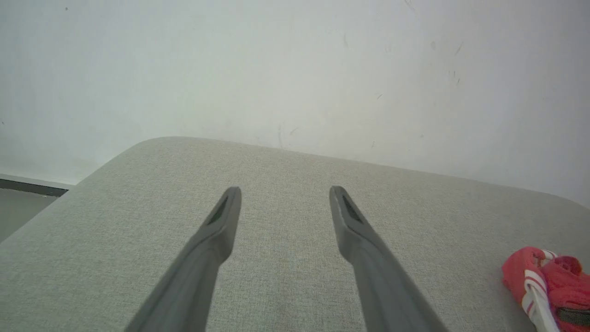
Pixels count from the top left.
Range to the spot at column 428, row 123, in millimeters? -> 603 mm.
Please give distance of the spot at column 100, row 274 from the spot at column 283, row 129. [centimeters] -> 48.5 cm.
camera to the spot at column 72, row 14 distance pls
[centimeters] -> 49.7 cm.
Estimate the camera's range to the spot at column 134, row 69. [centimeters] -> 56.1 cm.
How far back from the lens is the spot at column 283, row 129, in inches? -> 24.6 in.
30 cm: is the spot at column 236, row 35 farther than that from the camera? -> Yes.
